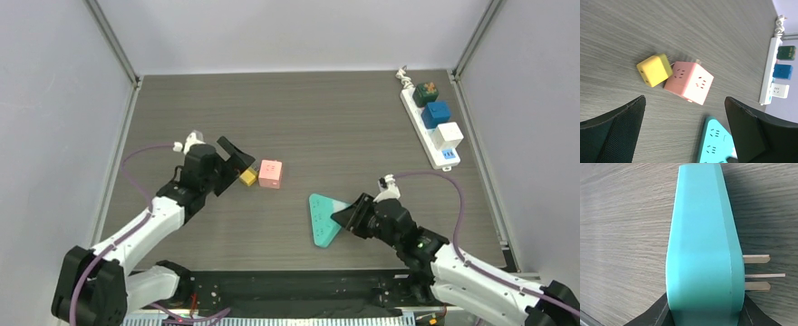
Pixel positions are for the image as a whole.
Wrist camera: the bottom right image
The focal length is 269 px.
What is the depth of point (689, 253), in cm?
10.8
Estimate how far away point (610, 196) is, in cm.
36.3
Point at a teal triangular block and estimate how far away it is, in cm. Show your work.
Pixel: (700, 259)
Edge pixels: (666, 264), (743, 264)
Apparent size = 743 - 666 = 77 px
Real size ≈ 3.1 cm
Distance from the camera = focal length × real size / apparent size = 269 × 3.1 / 77 = 10.8 cm
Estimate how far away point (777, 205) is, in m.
0.177
